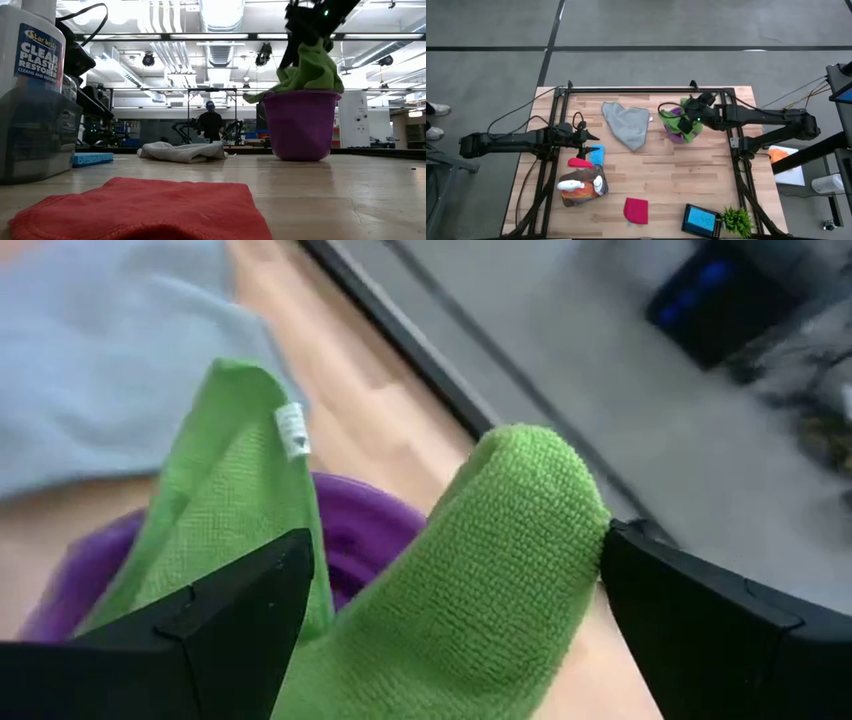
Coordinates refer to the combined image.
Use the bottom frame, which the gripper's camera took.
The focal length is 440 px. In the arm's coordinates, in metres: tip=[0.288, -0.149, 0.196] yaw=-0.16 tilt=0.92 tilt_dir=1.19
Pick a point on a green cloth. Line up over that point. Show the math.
Green cloth: at (513, 528)
Going straight down, the gripper lands at: (464, 550)
Gap right in the image ≈ 0.007 m
Gap up in the image ≈ 0.001 m
Image right, in the arm's axes = (cos(yaw), sin(yaw)) = (cos(-0.16), sin(-0.16)) = (0.987, -0.159)
Image up, in the arm's axes = (-sin(yaw), cos(yaw)) = (0.159, 0.987)
Move = gap right * image right + gap up * image up = 0.007 * (0.987, -0.159) + 0.001 * (0.159, 0.987) = (0.007, 0.000) m
Goal = tip + move = (0.288, -0.149) + (0.007, 0.000) = (0.295, -0.149) m
Length of the move = sqrt(0.007^2 + 0.000^2) = 0.007 m
Already lined up (within 0.02 m)? 0.007 < 0.02, so yes
